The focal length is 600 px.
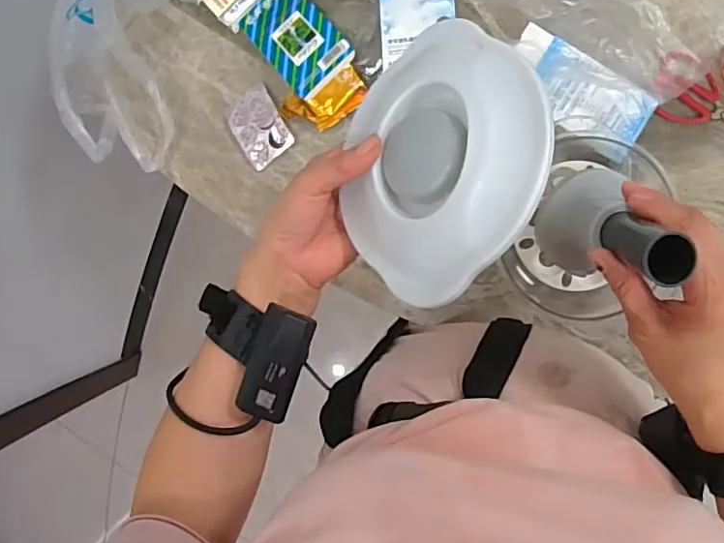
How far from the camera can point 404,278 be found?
364mm

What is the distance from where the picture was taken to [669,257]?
25.3cm

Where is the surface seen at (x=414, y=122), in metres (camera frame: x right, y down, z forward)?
(0.030, -0.093, 0.368)

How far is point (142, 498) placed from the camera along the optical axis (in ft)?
1.250

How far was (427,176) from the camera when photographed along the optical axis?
1.187 ft

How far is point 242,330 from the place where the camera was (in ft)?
1.287

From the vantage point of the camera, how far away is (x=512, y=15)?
52.9 centimetres

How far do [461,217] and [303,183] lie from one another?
0.111 metres

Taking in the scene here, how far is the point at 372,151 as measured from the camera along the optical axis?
370 mm

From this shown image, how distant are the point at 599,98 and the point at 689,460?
324 mm

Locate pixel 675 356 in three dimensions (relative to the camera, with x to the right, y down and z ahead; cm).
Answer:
(17.1, 4.9, 29.4)

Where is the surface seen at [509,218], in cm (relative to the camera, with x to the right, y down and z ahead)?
(8.0, -2.9, 31.8)

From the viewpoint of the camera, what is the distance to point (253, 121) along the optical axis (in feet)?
1.909

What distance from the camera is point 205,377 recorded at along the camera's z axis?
394 mm
